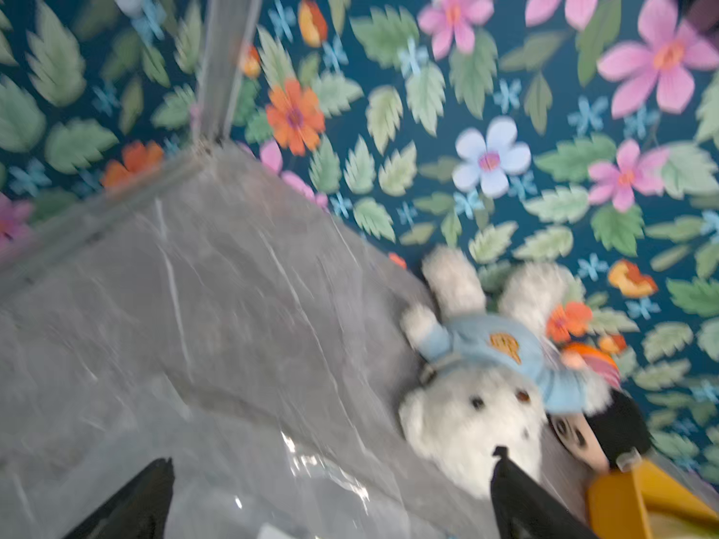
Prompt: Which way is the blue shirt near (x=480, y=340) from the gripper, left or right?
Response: Right, judging by the image.

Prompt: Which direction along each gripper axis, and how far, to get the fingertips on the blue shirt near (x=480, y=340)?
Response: The gripper should go 0.166 m to the right, 0.127 m down and 0.246 m forward.

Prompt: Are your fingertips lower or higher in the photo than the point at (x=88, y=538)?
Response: In the photo, the fingertips appear higher than the point at (x=88, y=538).

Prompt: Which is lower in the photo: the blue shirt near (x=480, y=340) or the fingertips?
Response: The fingertips are lower in the photo.

